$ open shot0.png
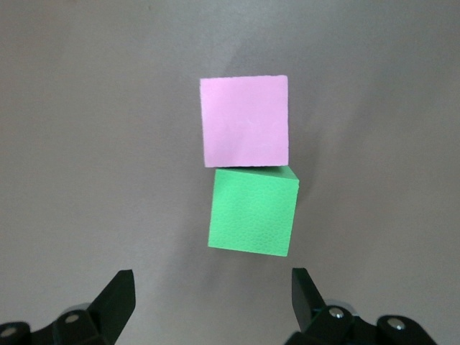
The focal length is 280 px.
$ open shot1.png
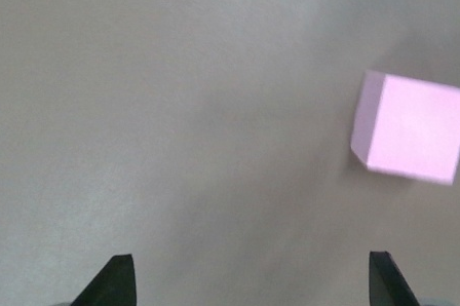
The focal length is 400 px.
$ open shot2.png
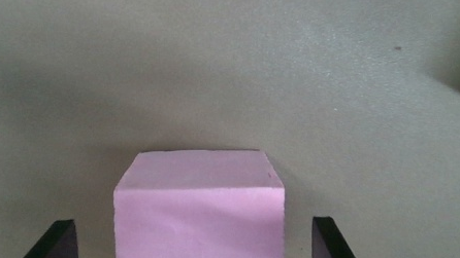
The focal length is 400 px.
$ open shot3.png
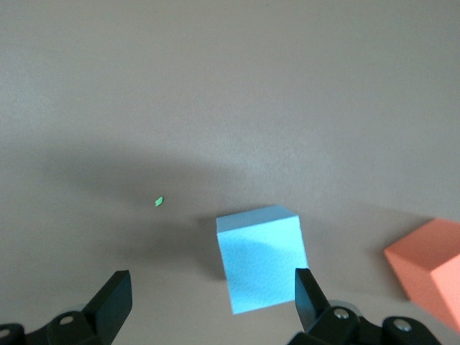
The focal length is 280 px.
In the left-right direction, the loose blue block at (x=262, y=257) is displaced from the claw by 33 mm to the right.
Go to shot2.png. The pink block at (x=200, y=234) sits 23 mm from the gripper's fingertips.
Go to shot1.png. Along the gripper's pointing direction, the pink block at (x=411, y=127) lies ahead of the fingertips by 100 mm.
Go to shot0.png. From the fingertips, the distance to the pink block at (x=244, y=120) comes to 102 mm.
